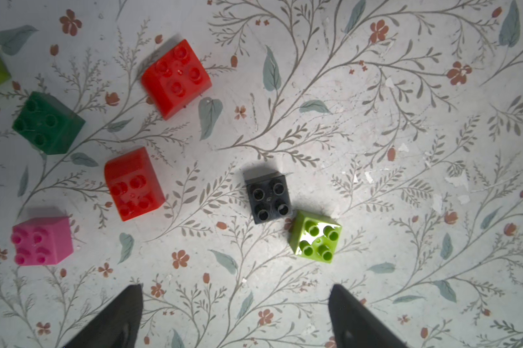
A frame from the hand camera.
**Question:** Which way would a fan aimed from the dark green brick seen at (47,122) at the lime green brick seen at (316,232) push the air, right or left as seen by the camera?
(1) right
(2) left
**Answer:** 1

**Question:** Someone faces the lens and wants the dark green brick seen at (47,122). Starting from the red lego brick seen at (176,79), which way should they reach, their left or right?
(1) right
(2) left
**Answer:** 1

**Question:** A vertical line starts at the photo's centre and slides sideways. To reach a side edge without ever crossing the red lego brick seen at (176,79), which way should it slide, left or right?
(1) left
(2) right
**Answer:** 2

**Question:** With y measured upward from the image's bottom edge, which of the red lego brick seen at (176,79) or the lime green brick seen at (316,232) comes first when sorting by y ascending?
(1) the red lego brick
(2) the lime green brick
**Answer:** 2

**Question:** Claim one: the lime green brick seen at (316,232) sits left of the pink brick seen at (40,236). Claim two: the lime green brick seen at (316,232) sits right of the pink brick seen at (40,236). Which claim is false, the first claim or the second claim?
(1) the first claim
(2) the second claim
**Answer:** 1

